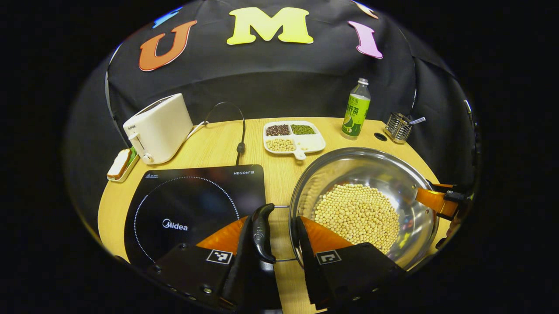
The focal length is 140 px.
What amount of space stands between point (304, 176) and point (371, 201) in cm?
13.6

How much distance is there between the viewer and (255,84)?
448mm

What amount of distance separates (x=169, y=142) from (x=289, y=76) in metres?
0.467

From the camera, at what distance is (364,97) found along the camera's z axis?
0.849ft

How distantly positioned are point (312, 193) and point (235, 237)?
0.419ft

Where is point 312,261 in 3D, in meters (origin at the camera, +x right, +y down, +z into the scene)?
(0.022, 0.073, 0.064)

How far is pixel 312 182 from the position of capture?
7.39 inches

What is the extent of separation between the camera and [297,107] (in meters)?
0.540

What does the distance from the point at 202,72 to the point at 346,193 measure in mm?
611

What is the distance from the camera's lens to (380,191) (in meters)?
0.199

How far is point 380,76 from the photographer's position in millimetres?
368

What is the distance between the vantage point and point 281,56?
0.370 metres

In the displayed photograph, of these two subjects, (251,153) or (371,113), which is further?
(371,113)

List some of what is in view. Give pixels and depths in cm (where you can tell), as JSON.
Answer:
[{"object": "green bottle", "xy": [355, 111], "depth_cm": 30.1}, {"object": "wire holder", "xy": [397, 128]}, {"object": "steel pot", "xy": [371, 174], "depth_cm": 21.4}, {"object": "white toaster", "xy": [157, 128]}, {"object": "black induction cooktop", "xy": [188, 205]}]

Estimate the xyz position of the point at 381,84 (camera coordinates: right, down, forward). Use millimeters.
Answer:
(445, -369, 388)

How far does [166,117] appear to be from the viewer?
0.215 m

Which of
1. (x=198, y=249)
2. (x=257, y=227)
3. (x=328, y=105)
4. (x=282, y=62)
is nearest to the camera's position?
(x=198, y=249)

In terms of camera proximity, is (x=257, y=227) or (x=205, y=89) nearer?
(x=257, y=227)
